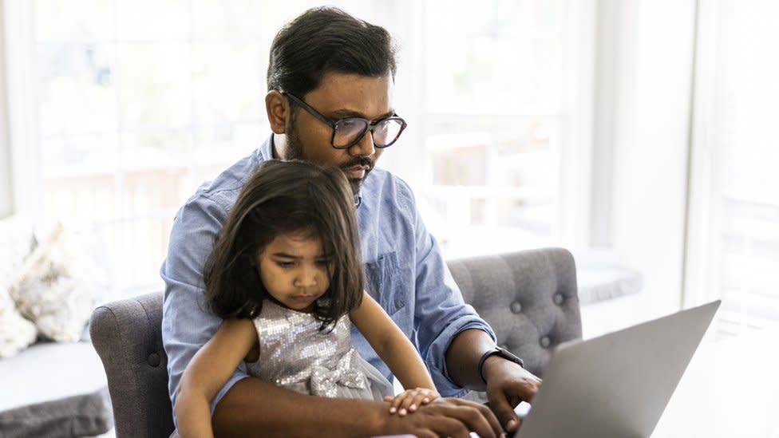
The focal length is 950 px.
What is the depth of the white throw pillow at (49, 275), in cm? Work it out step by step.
Opposite edges: (59, 222), (58, 342)
Real size ≈ 39.0 cm
Apparent size = sqrt((59 - 58)^2 + (342 - 222)^2) = 120 px
Distance from the camera = focal length * real size / apparent size = 950 * 39.0 / 120 = 308.8 cm
